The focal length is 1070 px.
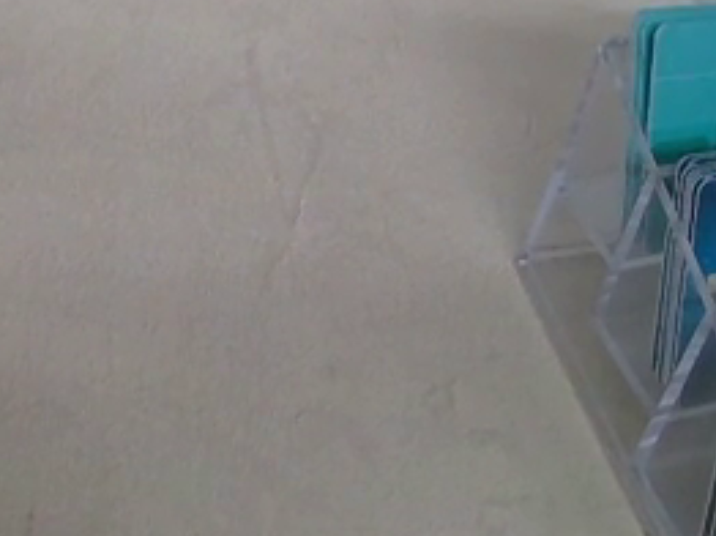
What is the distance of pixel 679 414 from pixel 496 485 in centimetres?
4.5

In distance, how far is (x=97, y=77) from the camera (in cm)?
28.9

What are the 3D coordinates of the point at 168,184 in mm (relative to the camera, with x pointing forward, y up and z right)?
(278, 22, -50)

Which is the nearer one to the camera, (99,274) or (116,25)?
(99,274)

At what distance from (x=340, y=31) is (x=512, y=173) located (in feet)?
0.222

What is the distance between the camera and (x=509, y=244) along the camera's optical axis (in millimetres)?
304

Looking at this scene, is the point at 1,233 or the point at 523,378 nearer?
the point at 1,233

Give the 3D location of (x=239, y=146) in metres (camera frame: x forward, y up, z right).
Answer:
(0.292, 0.034, -0.033)

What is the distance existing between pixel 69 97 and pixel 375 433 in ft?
0.396

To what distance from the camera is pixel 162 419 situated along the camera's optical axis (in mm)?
245

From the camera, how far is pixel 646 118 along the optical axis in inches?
10.31

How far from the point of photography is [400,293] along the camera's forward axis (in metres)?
0.284

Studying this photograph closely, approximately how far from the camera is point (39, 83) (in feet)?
0.925

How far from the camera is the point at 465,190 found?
12.17 inches

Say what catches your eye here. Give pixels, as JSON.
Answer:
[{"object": "clear stand", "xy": [610, 365]}]

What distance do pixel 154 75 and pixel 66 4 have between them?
35 millimetres

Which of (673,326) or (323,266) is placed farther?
(323,266)

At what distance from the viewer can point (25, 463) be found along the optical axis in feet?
0.751
